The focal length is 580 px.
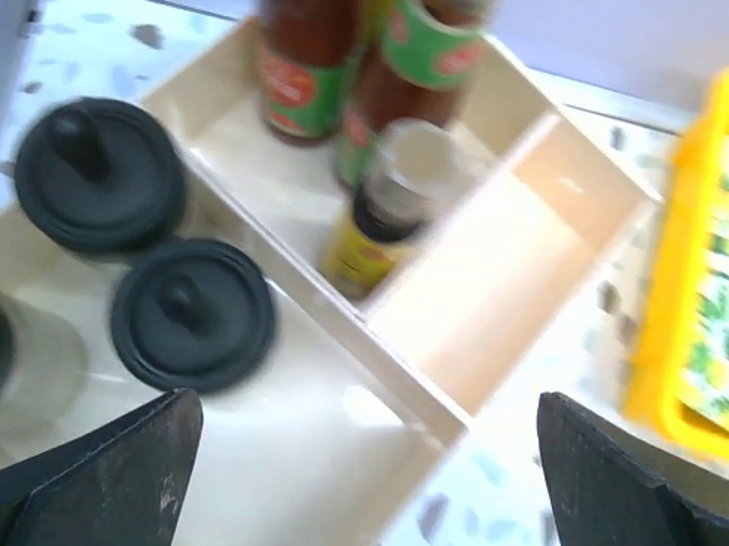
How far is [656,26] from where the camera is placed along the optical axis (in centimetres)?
36.7

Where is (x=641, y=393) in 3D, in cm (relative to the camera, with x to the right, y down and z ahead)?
(16.6, 7.2, 33.4)

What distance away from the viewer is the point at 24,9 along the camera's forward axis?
0.386 metres

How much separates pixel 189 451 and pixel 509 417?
250 mm

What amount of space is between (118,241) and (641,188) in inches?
10.37

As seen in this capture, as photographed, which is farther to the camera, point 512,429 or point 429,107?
point 512,429

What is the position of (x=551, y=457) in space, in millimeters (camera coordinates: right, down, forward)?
(43, 43, 130)

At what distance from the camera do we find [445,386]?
1.118 ft

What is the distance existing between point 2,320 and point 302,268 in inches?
4.74

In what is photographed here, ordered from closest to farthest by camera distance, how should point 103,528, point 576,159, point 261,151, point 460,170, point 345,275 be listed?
point 103,528
point 460,170
point 345,275
point 576,159
point 261,151

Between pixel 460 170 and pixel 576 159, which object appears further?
pixel 576 159

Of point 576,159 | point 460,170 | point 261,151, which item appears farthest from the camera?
point 261,151

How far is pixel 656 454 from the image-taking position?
0.095m

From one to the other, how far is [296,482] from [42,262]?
0.580ft

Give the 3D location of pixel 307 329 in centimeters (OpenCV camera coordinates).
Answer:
(-3.3, 3.3, 33.5)

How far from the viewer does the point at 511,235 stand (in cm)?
37.1

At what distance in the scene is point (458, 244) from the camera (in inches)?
14.33

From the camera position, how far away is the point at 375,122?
273 mm

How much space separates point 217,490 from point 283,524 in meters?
0.040

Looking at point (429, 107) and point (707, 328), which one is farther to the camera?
point (707, 328)

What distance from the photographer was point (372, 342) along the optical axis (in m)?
0.278

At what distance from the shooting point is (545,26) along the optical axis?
0.387 metres

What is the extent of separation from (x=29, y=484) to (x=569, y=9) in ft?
1.281
